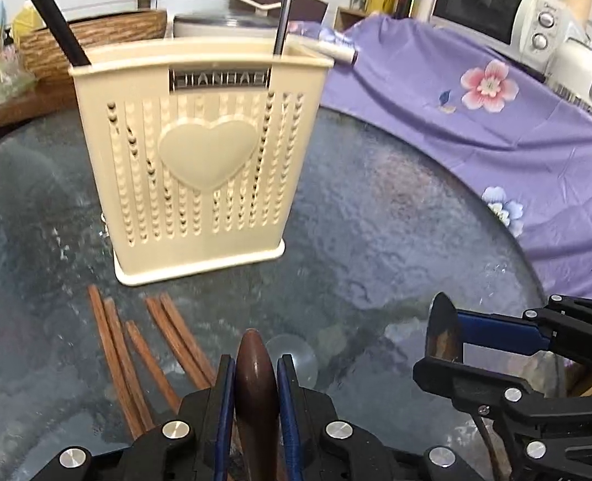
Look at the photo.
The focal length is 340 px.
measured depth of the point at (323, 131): 19.8 in
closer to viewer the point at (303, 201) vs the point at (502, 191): The point at (303, 201)
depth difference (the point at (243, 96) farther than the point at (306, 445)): 3.8 in
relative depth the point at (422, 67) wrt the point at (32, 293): 25.8 in
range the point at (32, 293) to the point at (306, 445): 9.3 in
